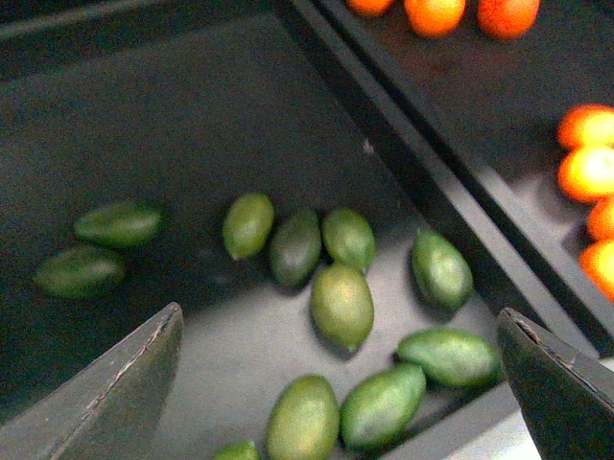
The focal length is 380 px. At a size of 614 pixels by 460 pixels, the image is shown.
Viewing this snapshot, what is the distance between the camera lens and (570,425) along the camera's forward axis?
0.247 ft

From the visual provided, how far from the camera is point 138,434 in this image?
0.079m

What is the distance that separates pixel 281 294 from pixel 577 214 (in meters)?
0.396

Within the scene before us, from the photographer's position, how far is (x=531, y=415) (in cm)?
8.6

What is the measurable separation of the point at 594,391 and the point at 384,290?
1.170ft

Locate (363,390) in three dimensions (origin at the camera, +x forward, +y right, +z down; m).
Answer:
(0.327, 0.048, 0.134)

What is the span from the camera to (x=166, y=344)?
0.288 ft

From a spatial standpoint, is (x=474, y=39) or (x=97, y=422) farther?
(x=474, y=39)

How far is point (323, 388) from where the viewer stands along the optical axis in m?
0.329

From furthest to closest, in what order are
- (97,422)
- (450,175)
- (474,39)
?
(474,39)
(450,175)
(97,422)

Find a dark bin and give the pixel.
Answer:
(193, 115)

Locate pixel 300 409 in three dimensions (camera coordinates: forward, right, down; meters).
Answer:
(0.312, -0.005, 0.144)

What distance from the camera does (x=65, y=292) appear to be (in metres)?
0.371

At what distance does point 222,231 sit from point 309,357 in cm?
18.2

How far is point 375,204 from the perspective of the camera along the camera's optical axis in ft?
1.605

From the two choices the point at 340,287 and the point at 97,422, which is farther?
the point at 340,287

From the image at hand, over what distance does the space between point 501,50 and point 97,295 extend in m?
0.712

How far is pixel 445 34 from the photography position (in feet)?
2.170
